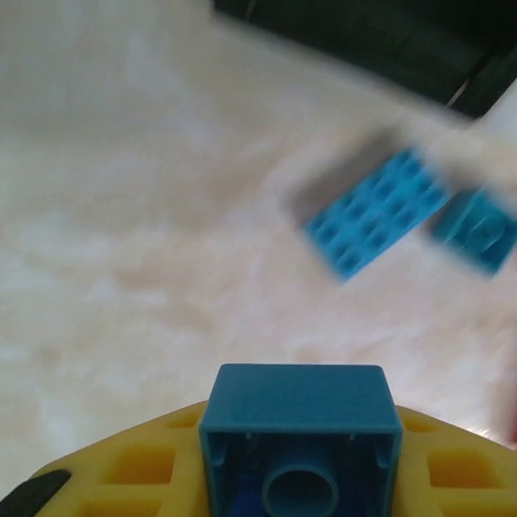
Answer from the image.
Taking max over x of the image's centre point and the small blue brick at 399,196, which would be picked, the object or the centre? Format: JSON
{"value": "the object"}

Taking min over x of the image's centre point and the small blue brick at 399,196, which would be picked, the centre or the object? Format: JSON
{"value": "the centre"}

